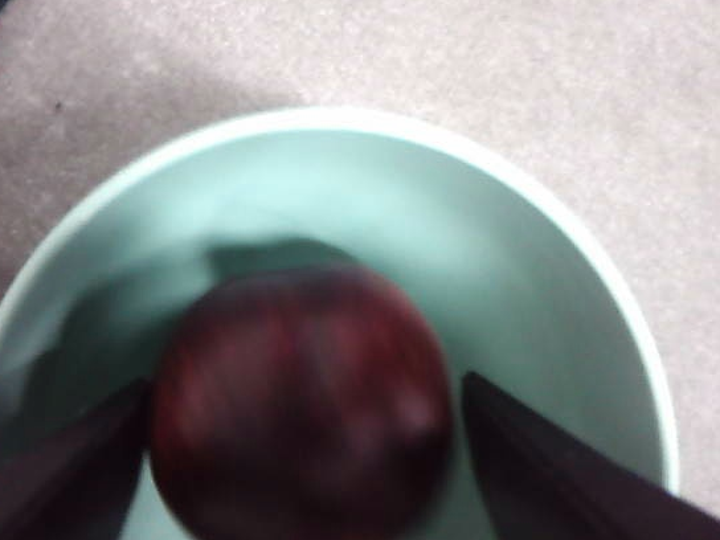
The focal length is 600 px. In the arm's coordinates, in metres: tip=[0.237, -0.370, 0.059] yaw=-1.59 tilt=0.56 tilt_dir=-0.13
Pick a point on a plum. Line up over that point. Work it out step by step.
Plum: at (302, 409)
Going straight down, the gripper lands at: (314, 392)
Error right in the image: about -0.004 m
Error up in the image: about -0.001 m
Image right, in the arm's axes = (cos(yaw), sin(yaw)) = (cos(-1.59), sin(-1.59)) = (-0.019, -1.000)
Image up, in the arm's axes = (-sin(yaw), cos(yaw)) = (1.000, -0.019)
Move = error right * image right + error up * image up = -0.004 * (-0.019, -1.000) + (-0.001) * (1.000, -0.019) = (-0.001, 0.004) m
Target = tip + move = (0.237, -0.370) + (-0.001, 0.004) = (0.236, -0.366) m
Length of the move = sqrt((-0.001)^2 + 0.004^2) = 0.004 m
Lined up before moving (within 0.02 m)? 0.004 < 0.02, so yes
